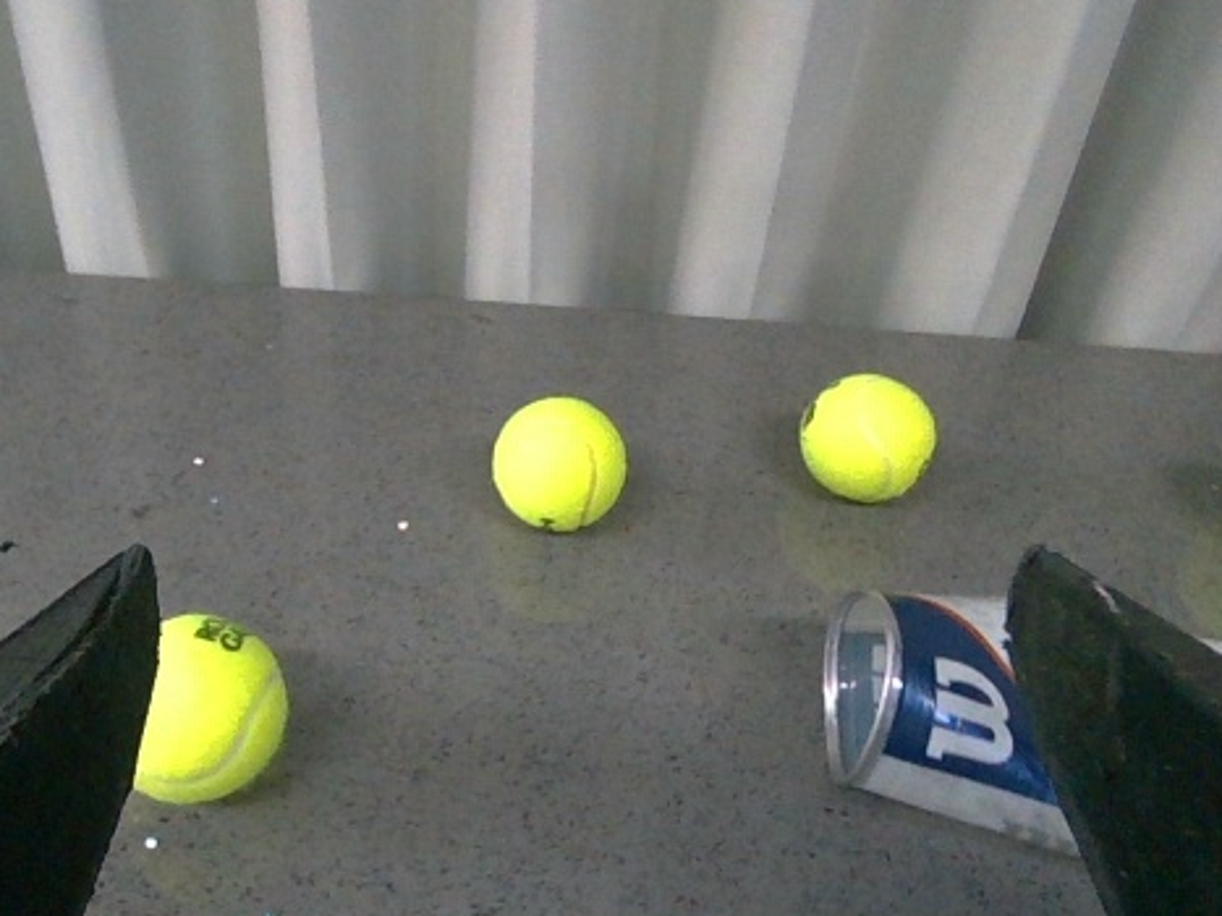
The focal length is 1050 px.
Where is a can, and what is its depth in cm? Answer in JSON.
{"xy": [927, 713], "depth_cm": 36.7}
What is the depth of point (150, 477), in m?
0.549
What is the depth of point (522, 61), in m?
0.640
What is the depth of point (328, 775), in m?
0.399
